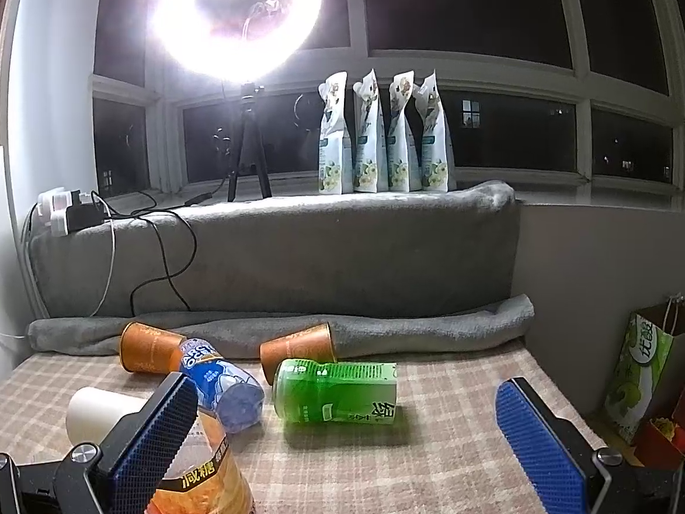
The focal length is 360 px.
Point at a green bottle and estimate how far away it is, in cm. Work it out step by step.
Location: (347, 392)
Endpoints: (273, 390), (396, 392)
Size in pixels = sqrt((396 - 273)^2 + (392 - 390)^2) = 123 px
Real size: about 11.6 cm
Depth = focal length * real size / size in pixels = 360 * 11.6 / 123 = 34.0 cm
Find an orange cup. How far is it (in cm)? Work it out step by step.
Location: (311, 343)
Endpoints: (261, 365), (332, 342)
Size in pixels = sqrt((332 - 261)^2 + (365 - 342)^2) = 75 px
Real size: about 8.5 cm
Depth = focal length * real size / size in pixels = 360 * 8.5 / 75 = 40.8 cm
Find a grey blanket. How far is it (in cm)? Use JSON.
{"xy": [489, 326], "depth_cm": 44.3}
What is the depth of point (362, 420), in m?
0.337
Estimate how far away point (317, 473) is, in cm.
28.5
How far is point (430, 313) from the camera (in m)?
0.511
